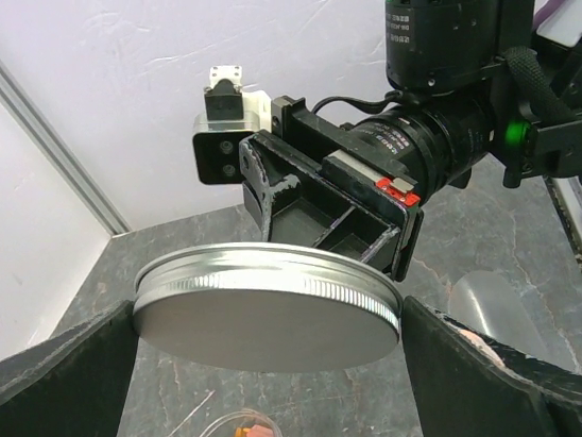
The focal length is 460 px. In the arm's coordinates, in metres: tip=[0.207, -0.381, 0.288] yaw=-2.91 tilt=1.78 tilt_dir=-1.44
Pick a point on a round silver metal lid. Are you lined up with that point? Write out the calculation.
Round silver metal lid: at (268, 316)
Going straight down, the gripper lands: below the picture
Error right in the picture ≈ 0.006 m
Error up in the picture ≈ -0.017 m (measured in the arm's xy plane; from this camera angle, the point appears above the landing spot)
Picture right, in the arm's axes = (cos(yaw), sin(yaw)) = (cos(-2.91), sin(-2.91)) = (-0.973, -0.230)
Picture up, in the arm's axes = (-sin(yaw), cos(yaw)) = (0.230, -0.973)
Move = error right * picture right + error up * picture up = 0.006 * (-0.973, -0.230) + (-0.017) * (0.230, -0.973) = (-0.010, 0.015) m
Target = tip + move = (0.207, -0.381) + (-0.010, 0.015) = (0.197, -0.366) m
Length of the move = sqrt((-0.010)^2 + 0.015^2) = 0.018 m
Lined up (within 0.02 m)? 0.018 < 0.02, so yes
